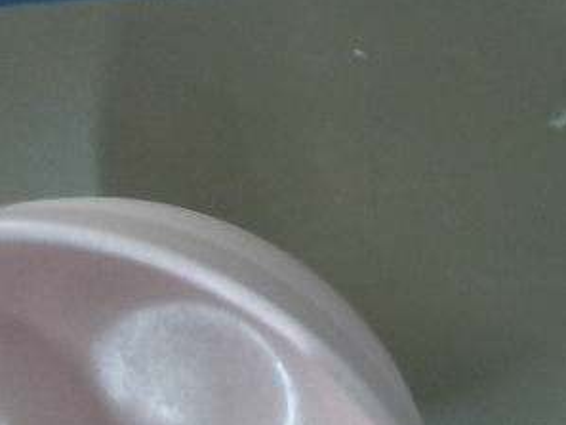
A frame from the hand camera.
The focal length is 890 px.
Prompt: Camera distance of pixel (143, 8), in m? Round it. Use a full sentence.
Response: Seen from the camera, pixel (143, 8) lies at a depth of 0.18 metres.

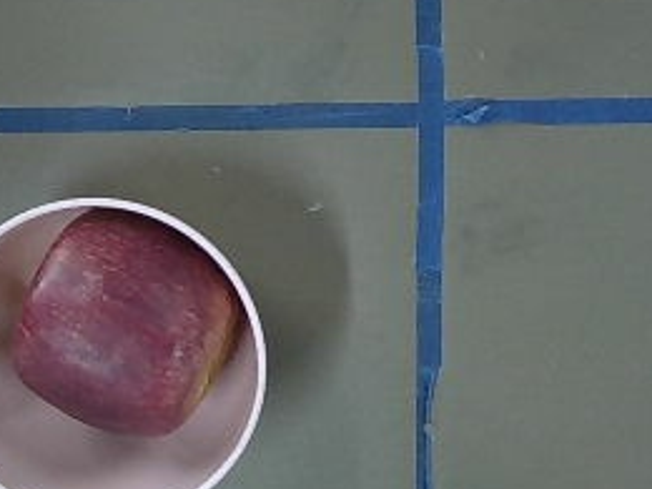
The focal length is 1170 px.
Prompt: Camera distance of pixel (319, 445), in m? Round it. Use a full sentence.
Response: Seen from the camera, pixel (319, 445) lies at a depth of 0.48 metres.

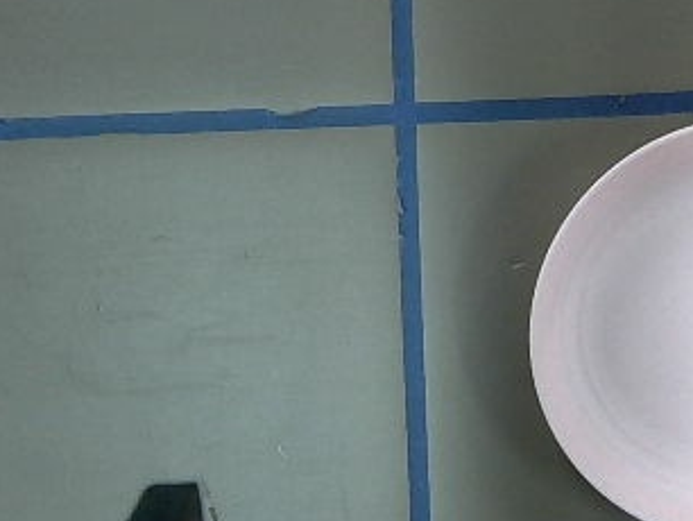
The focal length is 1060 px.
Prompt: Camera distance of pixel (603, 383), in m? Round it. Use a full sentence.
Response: Seen from the camera, pixel (603, 383) lies at a depth of 0.49 metres.

